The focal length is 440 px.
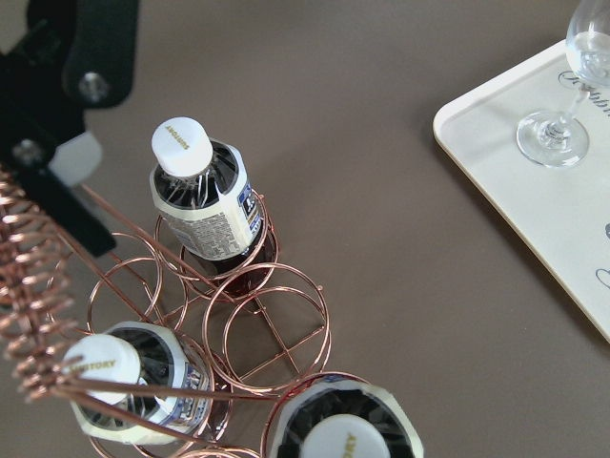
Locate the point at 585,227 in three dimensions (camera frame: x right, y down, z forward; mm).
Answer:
(262, 0, 413)

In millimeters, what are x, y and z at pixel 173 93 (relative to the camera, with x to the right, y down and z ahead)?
(-160, -162, 534)

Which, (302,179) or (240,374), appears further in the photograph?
(302,179)

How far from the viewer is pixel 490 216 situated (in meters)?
0.429

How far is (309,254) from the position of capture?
43.4 centimetres

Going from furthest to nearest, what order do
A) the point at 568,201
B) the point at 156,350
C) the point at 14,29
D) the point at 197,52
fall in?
the point at 14,29 > the point at 197,52 > the point at 568,201 > the point at 156,350

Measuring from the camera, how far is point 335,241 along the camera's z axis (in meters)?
0.436

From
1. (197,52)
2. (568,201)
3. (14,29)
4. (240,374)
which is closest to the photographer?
(240,374)

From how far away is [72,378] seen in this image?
0.129 meters

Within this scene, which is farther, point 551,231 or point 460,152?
point 460,152

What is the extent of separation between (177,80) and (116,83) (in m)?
0.476

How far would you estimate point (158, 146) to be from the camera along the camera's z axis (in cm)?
24.0

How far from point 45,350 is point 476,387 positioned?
0.345m

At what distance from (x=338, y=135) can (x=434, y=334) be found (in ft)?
0.755

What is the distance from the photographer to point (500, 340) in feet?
1.258

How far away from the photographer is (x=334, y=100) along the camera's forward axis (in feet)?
1.653

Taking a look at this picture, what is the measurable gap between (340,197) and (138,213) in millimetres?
217

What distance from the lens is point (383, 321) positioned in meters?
0.401

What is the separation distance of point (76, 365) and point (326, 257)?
26.7cm

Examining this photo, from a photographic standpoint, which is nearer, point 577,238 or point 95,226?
point 95,226

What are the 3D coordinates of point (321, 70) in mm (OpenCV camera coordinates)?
(18, -187, 523)

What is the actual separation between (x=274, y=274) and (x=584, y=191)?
0.312 metres

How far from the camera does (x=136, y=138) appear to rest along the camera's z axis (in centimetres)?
51.5
